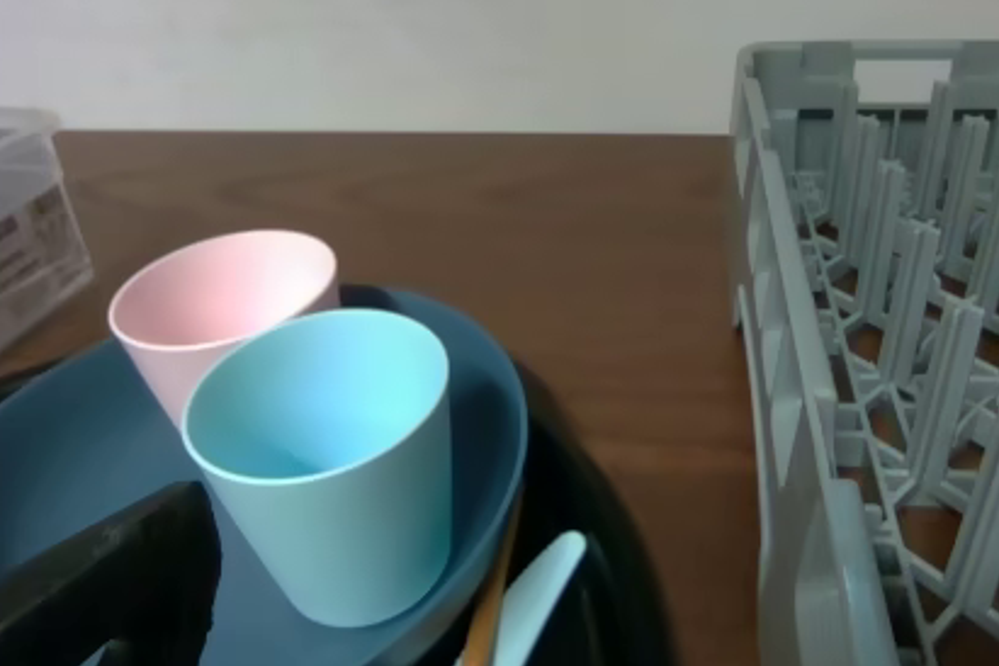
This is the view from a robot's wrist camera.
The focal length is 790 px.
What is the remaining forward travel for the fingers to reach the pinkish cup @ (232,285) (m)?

Looks like 0.203 m.

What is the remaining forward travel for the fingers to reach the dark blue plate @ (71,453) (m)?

Looks like 0.165 m.

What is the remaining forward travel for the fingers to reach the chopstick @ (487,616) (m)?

Looks like 0.098 m.

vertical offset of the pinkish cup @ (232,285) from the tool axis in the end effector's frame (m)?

Move the gripper 0.066 m down.

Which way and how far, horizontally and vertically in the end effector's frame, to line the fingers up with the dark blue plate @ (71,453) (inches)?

Shift 8.2 in left and 4.7 in down.

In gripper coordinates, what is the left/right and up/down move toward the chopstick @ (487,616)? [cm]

Move 4.0 cm left and 12.5 cm down.

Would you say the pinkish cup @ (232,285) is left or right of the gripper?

Left for the pinkish cup @ (232,285).

